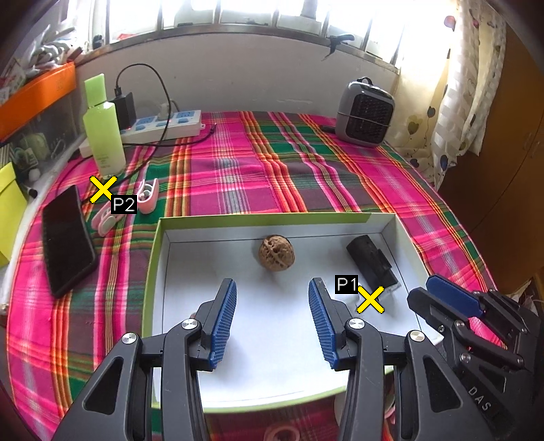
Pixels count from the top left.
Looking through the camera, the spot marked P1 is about 6.9 in away.
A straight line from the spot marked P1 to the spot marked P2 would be 14.0 in long.
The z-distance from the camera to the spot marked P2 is 8.6 in.
